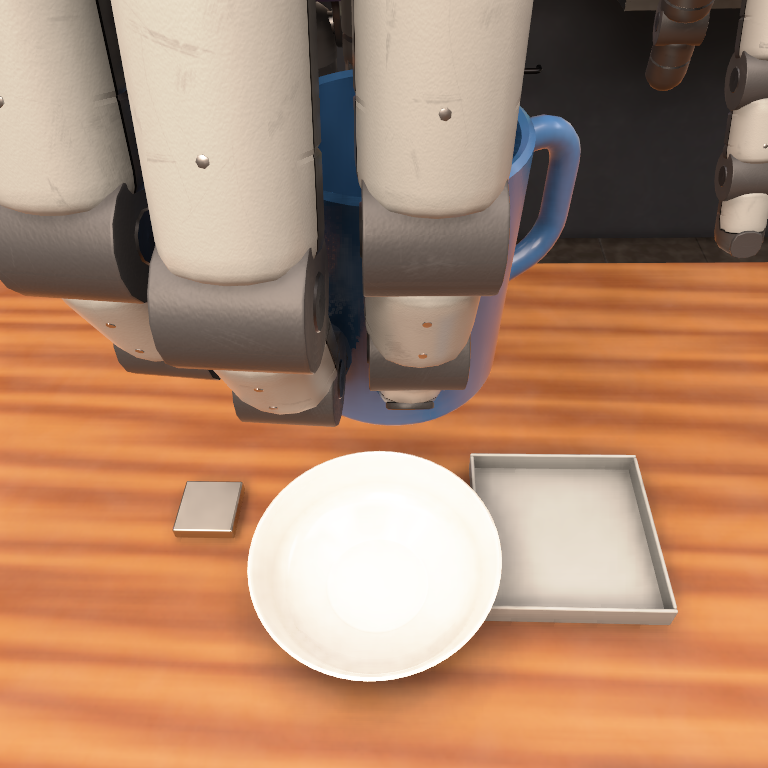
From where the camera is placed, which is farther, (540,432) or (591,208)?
(591,208)

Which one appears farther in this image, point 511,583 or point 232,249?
point 511,583

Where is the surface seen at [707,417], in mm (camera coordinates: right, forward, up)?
(300, 624, -31)

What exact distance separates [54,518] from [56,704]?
160 mm

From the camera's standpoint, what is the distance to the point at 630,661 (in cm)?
47.4

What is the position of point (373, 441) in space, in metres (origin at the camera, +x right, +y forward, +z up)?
(-0.010, 0.618, -0.053)

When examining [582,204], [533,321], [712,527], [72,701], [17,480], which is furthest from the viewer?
[582,204]

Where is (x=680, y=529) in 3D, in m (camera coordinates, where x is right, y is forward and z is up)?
(0.240, 0.545, -0.118)

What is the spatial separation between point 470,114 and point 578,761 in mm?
445

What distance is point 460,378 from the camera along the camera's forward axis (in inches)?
6.68

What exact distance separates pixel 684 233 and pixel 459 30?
2495mm

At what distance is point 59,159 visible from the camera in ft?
0.375

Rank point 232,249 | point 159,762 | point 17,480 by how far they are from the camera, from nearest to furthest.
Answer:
1. point 232,249
2. point 159,762
3. point 17,480

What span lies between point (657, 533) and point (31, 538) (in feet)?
1.690

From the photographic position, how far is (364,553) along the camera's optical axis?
1.744ft

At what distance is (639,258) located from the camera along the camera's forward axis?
2.268 m

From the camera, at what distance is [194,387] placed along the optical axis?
67.4 centimetres

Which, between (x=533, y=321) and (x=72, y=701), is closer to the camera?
(x=72, y=701)

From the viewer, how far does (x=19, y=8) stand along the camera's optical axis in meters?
0.102

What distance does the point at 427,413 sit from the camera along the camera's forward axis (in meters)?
0.238

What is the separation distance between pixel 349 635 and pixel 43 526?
0.928ft

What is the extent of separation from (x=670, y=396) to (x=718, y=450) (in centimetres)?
7.0

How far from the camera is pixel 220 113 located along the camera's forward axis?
0.099 meters
